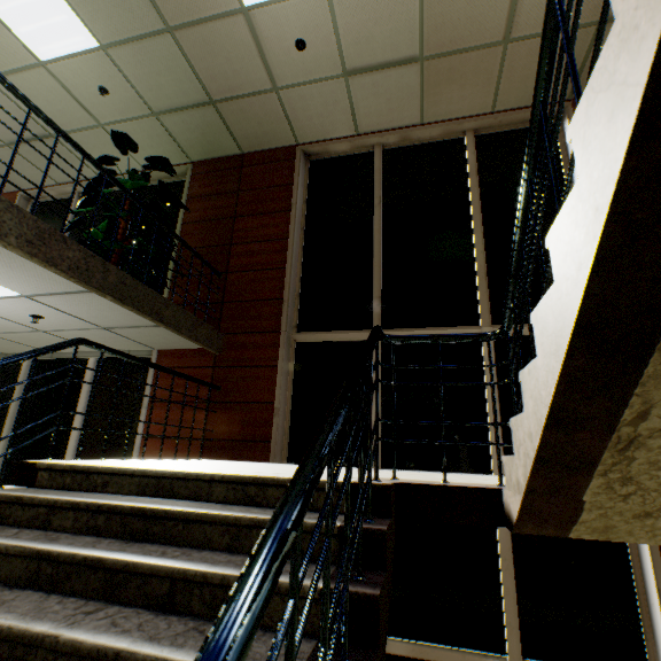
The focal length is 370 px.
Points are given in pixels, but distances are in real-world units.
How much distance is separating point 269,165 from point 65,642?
6.28 metres

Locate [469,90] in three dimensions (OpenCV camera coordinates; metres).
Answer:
(1.93, -3.32, 5.20)

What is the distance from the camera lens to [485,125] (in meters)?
5.58

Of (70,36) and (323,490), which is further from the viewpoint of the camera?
(70,36)

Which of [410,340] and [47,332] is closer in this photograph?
[410,340]

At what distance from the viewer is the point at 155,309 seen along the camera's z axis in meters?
3.99

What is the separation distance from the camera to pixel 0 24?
15.3 ft

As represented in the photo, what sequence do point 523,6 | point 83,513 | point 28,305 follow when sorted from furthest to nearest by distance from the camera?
1. point 523,6
2. point 28,305
3. point 83,513

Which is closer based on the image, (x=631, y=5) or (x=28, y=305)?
(x=631, y=5)

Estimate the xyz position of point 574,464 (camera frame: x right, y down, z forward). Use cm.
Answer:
(95, 53, 143)

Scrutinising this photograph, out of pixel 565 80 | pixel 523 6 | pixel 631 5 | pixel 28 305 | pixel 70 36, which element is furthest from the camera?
pixel 70 36

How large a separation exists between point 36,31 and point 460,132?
5.82 meters

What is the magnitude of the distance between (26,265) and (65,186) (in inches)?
216

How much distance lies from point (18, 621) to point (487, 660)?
165 inches

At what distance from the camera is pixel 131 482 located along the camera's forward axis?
93.4 inches

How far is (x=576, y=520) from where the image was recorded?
5.49ft

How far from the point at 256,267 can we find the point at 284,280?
1.73 feet

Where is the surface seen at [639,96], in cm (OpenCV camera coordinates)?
(59, -45, 72)

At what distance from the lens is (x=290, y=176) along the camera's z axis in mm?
6044

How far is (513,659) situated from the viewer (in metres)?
3.53

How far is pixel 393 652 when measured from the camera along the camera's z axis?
380cm

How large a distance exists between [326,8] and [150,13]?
209cm

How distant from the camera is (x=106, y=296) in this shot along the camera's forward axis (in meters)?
3.43
